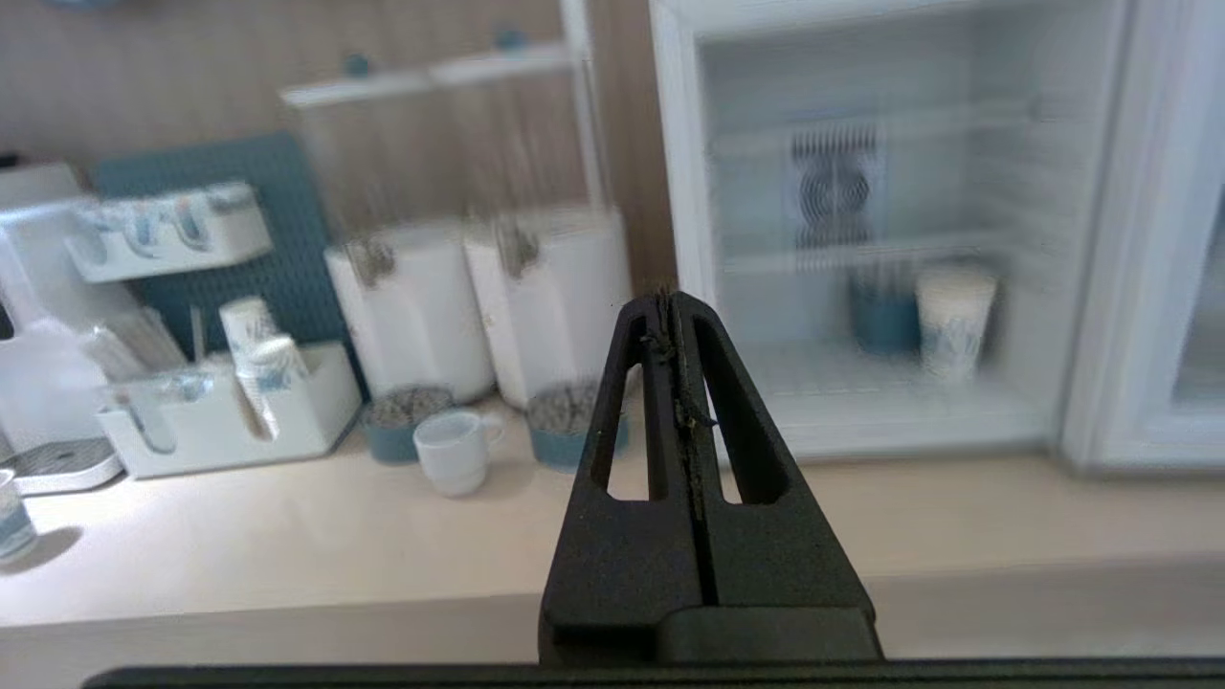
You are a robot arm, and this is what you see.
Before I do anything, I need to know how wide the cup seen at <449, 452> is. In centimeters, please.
Looks like 7.8cm.
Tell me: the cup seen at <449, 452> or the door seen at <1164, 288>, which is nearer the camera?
The door is closer.
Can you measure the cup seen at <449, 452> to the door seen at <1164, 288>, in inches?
The distance is about 26.0in.
